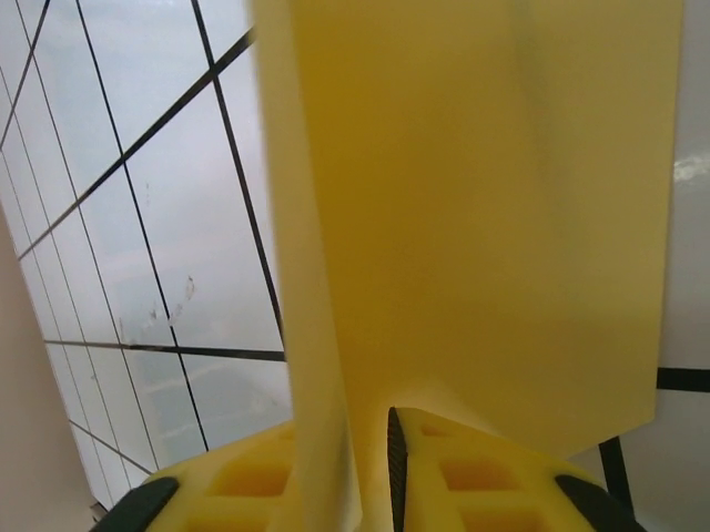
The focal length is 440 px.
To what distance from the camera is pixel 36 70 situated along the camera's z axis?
28.4 cm

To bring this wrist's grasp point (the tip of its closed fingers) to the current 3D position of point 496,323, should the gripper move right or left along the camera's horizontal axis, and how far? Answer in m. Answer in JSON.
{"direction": "right", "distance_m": 0.027}

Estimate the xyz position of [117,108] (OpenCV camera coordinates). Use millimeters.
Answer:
(-114, -78, 208)

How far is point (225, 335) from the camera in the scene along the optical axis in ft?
0.603

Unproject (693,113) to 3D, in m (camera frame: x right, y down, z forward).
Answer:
(0.050, -0.023, 0.064)

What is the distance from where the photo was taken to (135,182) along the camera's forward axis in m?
0.212

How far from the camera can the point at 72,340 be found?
16.00 inches

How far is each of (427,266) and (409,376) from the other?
0.095ft

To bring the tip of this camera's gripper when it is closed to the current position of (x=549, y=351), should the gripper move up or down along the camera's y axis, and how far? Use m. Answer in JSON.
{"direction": "up", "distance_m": 0.019}

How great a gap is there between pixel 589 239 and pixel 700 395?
0.031m

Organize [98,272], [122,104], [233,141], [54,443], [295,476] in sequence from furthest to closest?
[54,443], [98,272], [122,104], [233,141], [295,476]

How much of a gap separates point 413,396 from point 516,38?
3.17 inches

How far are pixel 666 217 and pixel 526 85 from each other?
3.2 cm

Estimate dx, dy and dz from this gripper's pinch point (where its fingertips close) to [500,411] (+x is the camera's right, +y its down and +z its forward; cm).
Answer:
(3.0, -0.4, 0.2)

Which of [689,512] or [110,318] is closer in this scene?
[689,512]

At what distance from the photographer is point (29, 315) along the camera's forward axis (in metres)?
0.533

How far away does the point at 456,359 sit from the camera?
0.324 feet

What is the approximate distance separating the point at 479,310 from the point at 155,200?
0.541ft

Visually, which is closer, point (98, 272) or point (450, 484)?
point (450, 484)

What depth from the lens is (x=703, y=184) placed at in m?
0.065

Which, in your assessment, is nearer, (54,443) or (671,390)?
(671,390)

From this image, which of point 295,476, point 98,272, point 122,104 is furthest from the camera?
point 98,272

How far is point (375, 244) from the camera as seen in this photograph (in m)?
0.106

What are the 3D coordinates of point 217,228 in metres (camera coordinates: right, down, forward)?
(-0.052, -0.016, 0.167)

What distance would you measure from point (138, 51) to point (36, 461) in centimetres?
56.2

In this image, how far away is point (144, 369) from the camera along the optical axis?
0.893 ft

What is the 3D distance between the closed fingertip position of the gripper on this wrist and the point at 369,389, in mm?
25
